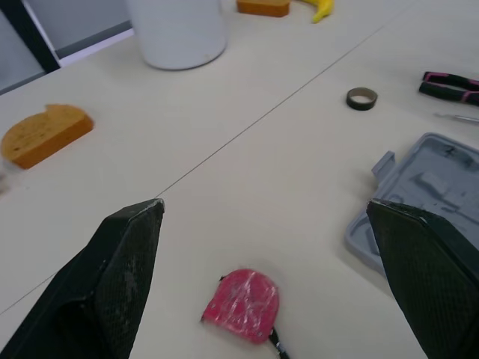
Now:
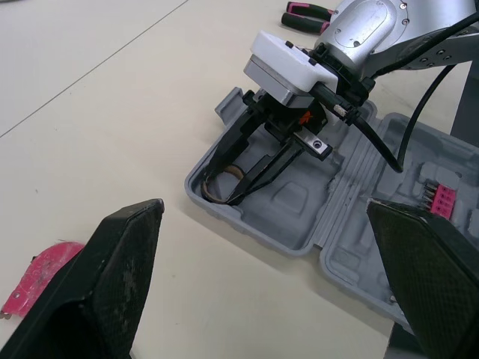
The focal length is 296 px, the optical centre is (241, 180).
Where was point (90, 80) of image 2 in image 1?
[252, 134]
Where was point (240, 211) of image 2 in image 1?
hidden
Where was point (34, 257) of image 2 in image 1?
[222, 277]
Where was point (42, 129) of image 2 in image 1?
[217, 171]
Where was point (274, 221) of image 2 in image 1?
hidden
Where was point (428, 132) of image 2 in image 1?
out of view
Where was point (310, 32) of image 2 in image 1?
[449, 100]
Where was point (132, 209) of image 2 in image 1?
on the gripper
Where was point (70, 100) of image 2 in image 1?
[238, 149]
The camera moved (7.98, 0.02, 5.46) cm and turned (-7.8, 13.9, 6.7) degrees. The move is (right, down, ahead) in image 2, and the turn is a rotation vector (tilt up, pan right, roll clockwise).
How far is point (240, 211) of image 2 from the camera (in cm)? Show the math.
In image 1: hidden, so can't triangulate
Depth by eye ≈ 25.1 cm
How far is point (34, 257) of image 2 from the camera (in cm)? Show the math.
In image 1: (222, 277)
Lens distortion: small
With the camera's turn undone = (222, 277) rotated by (7.8, -13.9, -6.7) degrees = (159, 243)
Parallax in x = 159 − 34 = 125 px
Pixels from centre = 159 − 241 = -82 px
Depth = (focal length × move right − pixels from centre × move ahead) / parallax = (296 × 7.98 − (-82) × 5.46) / 125 = (2362.08 − (-447.72)) / 125 = 2809.8 / 125 = 22.5 cm
